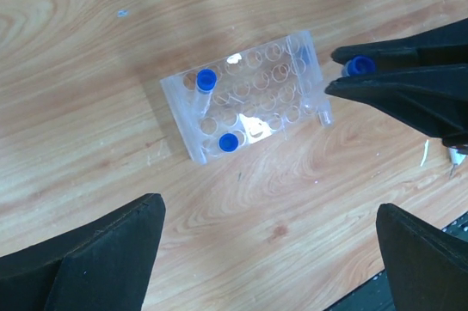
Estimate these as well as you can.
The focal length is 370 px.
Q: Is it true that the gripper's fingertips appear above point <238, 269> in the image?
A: Yes.
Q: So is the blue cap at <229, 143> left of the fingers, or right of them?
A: Left.
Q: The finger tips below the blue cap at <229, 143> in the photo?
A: Yes.
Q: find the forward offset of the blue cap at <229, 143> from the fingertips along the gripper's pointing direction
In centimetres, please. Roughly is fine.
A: Approx. 9 centimetres.
